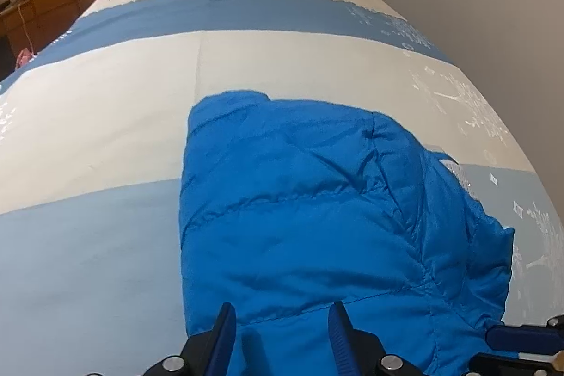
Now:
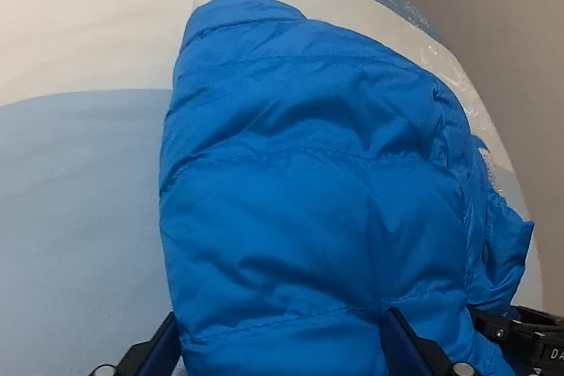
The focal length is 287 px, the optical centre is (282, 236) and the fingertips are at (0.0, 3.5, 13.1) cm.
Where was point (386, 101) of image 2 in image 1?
[313, 153]
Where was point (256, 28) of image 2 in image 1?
[229, 119]
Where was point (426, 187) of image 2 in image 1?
[357, 214]
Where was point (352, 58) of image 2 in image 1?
[292, 126]
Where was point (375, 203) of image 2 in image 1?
[312, 233]
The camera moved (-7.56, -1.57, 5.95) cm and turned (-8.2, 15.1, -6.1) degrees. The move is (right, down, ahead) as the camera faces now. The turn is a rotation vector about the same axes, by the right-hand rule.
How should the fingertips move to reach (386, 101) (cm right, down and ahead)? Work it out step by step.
Match in image 1: (313, 153)
Lens distortion: too large to triangulate
Depth ≈ 12.8 cm
Right of the camera ≈ 5.3 cm
Down from the camera ≈ -6.9 cm
Offset = (right, down, depth) - fingertips = (5.3, -6.9, 12.8) - (0.0, 3.5, 13.1) = (5.3, -10.4, -0.3) cm
Would the fingertips close on that exact spot? no
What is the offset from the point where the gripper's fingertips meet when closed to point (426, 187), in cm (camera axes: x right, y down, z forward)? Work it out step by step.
Match in image 1: (357, 214)
Lens distortion: too large to triangulate
Depth ≈ 12.7 cm
Right of the camera ≈ 7.1 cm
Down from the camera ≈ -2.4 cm
Offset = (right, down, depth) - fingertips = (7.1, -2.4, 12.7) - (0.0, 3.5, 13.1) = (7.1, -5.9, -0.4) cm
Would the fingertips close on that exact spot? no
